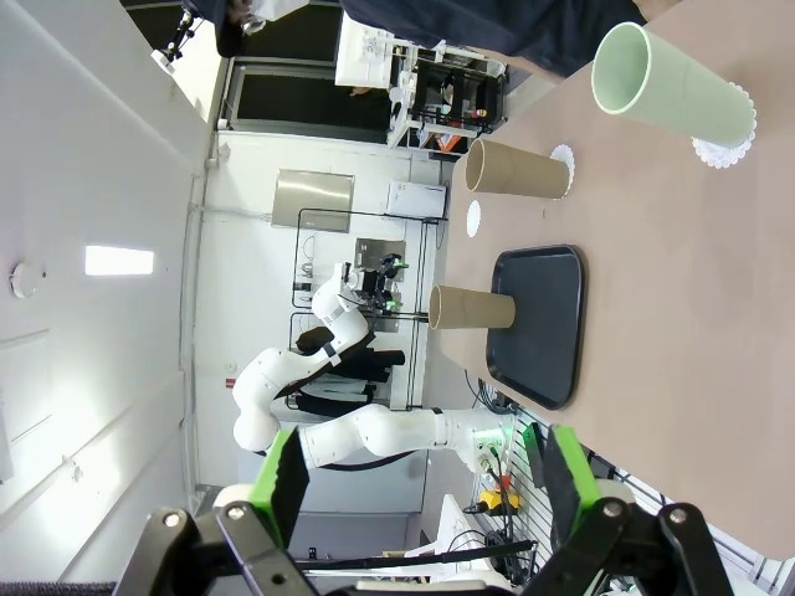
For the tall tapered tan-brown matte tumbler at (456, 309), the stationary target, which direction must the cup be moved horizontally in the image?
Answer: left
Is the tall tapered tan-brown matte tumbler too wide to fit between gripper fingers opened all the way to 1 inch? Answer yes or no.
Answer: yes
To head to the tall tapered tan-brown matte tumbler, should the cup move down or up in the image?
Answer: down
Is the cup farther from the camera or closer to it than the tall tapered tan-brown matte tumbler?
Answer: closer
